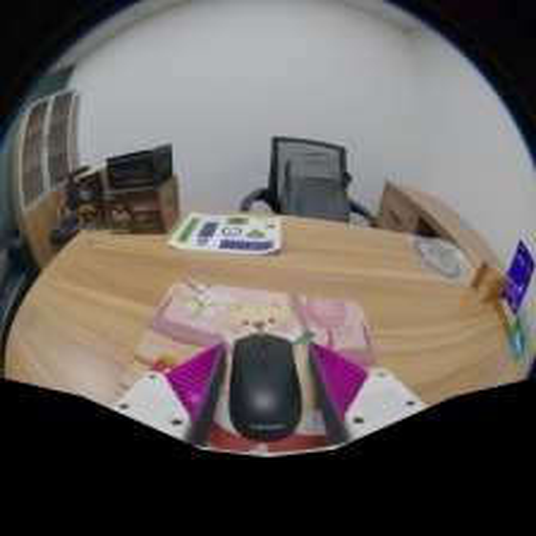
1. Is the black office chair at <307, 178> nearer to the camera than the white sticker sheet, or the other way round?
The white sticker sheet
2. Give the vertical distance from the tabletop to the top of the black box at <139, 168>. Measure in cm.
15.8 cm
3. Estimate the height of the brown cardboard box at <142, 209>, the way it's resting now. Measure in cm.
9.0 cm
